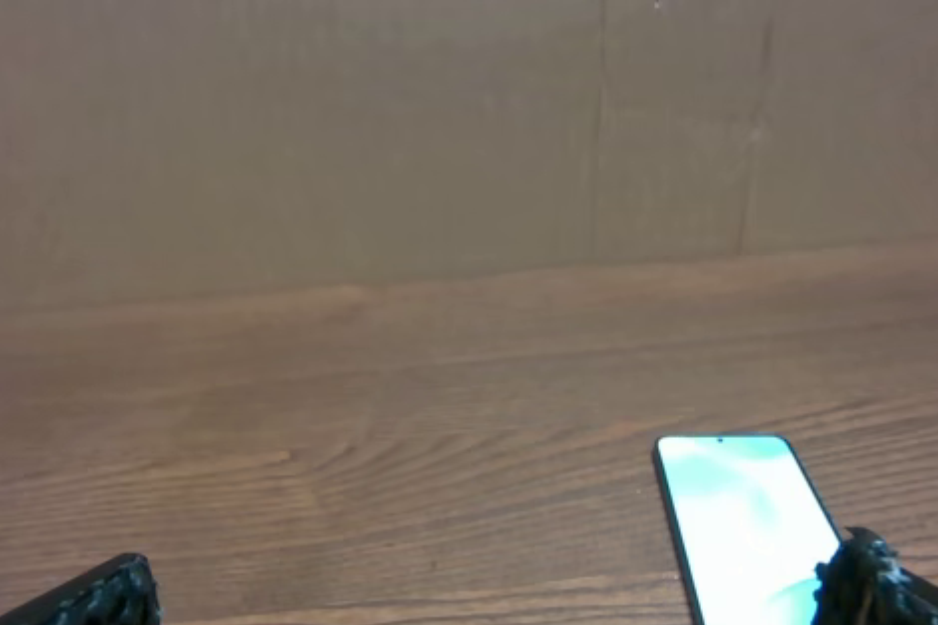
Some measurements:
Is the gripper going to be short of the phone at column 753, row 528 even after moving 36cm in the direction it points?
nope

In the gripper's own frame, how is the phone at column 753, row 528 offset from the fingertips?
Move the gripper 136mm right, 138mm down and 174mm forward.

